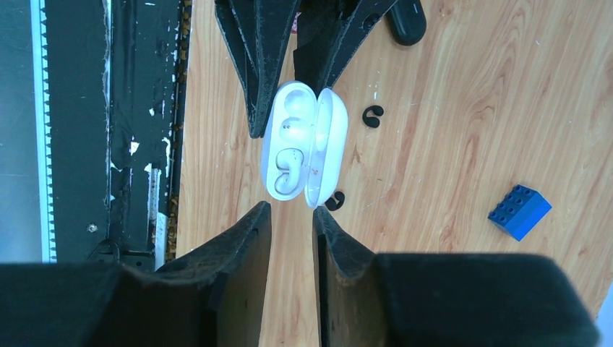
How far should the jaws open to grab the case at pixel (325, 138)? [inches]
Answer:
1.7
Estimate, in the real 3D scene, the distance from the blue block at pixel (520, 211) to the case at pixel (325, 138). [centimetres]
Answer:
38.0
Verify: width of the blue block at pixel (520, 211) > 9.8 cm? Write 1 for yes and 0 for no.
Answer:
0
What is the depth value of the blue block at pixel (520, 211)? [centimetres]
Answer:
40.9
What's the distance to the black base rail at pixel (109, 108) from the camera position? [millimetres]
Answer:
317
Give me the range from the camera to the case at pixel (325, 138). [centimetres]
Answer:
15.8
